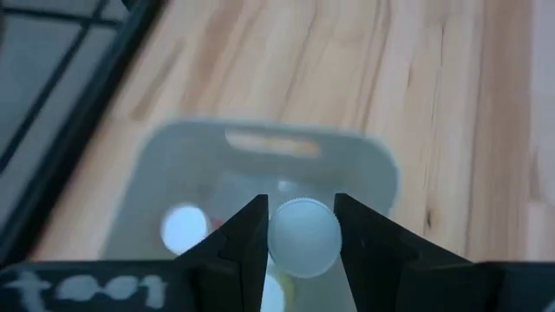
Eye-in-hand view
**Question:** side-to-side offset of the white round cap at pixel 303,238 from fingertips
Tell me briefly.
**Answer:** 0.2 cm left to line up with the white round cap at pixel 303,238.

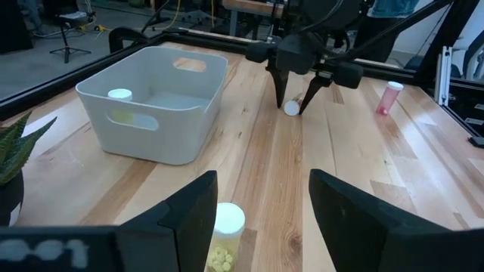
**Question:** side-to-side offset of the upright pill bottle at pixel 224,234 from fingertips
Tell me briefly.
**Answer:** 2.4 cm left to line up with the upright pill bottle at pixel 224,234.

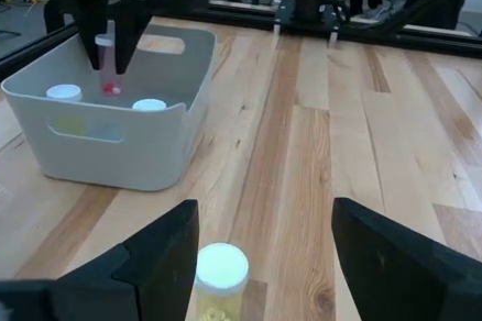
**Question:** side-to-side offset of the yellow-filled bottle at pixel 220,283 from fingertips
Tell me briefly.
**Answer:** 1.8 cm left to line up with the yellow-filled bottle at pixel 220,283.

